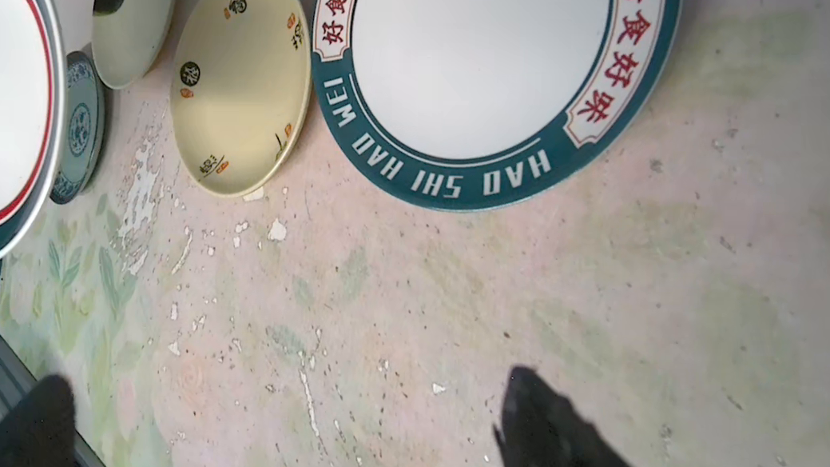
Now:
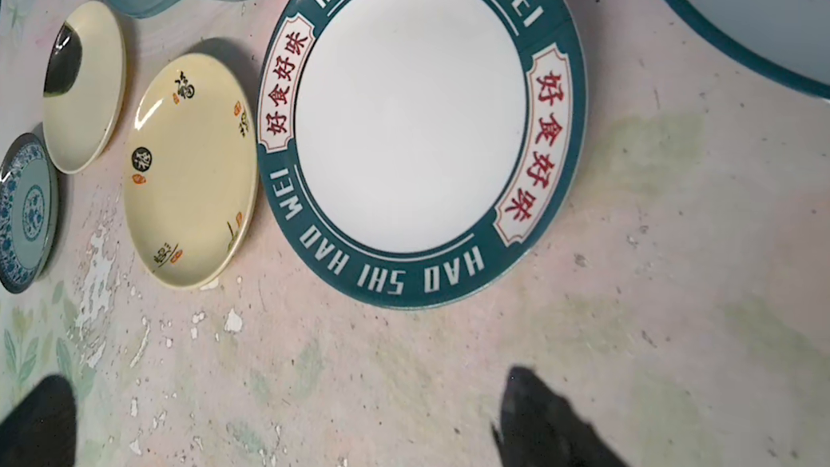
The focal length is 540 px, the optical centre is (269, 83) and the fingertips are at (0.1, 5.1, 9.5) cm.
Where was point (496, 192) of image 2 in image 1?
[568, 95]
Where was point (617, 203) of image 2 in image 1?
[703, 106]
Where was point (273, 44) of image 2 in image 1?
out of view
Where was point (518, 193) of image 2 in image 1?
[593, 95]
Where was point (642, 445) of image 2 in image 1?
[709, 351]
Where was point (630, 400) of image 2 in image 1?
[700, 306]
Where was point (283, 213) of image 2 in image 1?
[336, 120]
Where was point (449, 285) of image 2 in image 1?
[511, 187]
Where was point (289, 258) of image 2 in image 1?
[338, 167]
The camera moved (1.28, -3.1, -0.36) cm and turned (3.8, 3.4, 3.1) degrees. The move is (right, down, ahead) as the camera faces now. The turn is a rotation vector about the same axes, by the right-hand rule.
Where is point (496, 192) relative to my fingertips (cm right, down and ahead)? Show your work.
In image 1: (568, 95)
Lens distortion: small, but non-square pixels can throw off triangulation
Depth ≈ 24.0 cm
Right of the camera ≈ 10.0 cm
Down from the camera ≈ 4.5 cm
Offset = (right, down, depth) - fingertips = (10.0, 4.5, 24.0) - (0.1, 5.1, 9.5) = (9.9, -0.6, 14.5) cm
If I closed now, would that point be between the fingertips? no
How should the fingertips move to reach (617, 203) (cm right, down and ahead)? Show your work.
In image 1: (703, 106)
Lens distortion: small, but non-square pixels can throw off triangulation
Depth ≈ 21.4 cm
Right of the camera ≈ 13.7 cm
Down from the camera ≈ 4.4 cm
Offset = (right, down, depth) - fingertips = (13.7, 4.4, 21.4) - (0.1, 5.1, 9.5) = (13.6, -0.7, 11.9) cm
If I closed now, would that point be between the fingertips? no
